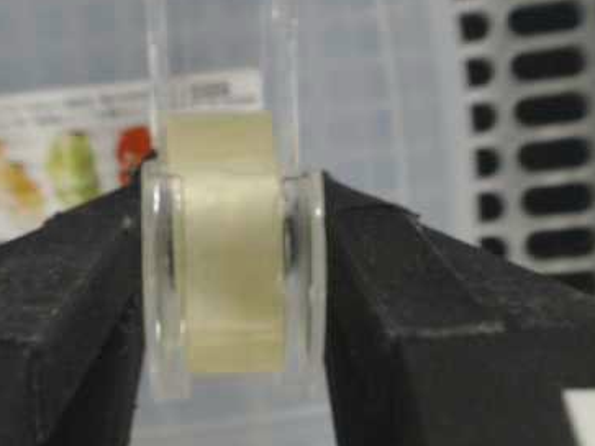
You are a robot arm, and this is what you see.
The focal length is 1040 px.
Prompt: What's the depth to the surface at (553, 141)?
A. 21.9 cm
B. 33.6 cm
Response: B. 33.6 cm

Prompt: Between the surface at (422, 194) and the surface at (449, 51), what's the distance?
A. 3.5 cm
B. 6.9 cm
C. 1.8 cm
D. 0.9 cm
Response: A. 3.5 cm

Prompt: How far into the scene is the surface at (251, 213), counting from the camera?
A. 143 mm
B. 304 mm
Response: A. 143 mm

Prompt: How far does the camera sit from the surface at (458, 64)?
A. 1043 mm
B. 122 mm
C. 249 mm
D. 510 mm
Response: C. 249 mm

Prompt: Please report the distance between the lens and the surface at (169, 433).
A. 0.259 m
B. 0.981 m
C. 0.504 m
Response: A. 0.259 m

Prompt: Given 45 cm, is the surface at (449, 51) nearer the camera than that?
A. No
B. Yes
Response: B. Yes

